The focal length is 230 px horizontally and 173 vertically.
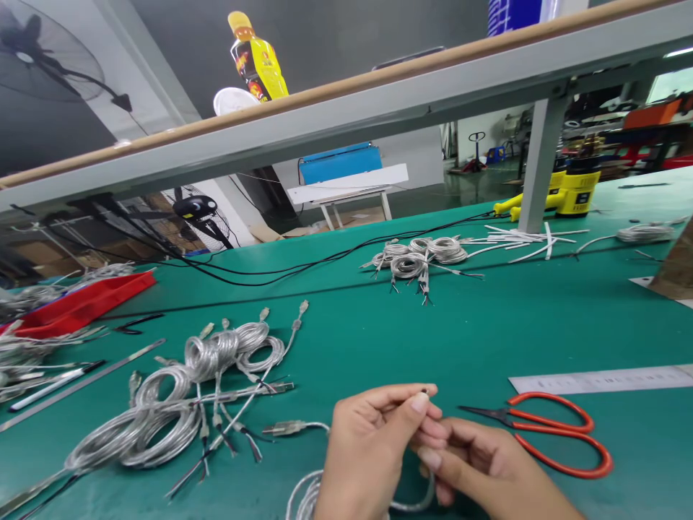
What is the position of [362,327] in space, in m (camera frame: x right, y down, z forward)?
(0.032, 0.170, 0.435)

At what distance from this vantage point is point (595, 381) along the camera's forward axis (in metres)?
0.263

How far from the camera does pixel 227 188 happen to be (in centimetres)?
267.4

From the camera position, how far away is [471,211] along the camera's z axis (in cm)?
90.5

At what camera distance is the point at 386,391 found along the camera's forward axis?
190 millimetres

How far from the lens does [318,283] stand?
64.5 cm

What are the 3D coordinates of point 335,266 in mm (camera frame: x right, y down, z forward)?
(-33, 24, 720)

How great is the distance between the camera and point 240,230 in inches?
110.92

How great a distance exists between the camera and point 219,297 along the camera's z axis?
73.9 cm

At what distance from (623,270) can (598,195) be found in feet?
2.287

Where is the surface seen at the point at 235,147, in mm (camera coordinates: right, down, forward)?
(-126, -171, 259)

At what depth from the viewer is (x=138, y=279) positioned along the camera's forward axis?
3.268ft

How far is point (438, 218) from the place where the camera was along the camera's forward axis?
91.8 cm

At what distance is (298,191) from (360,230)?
1873mm
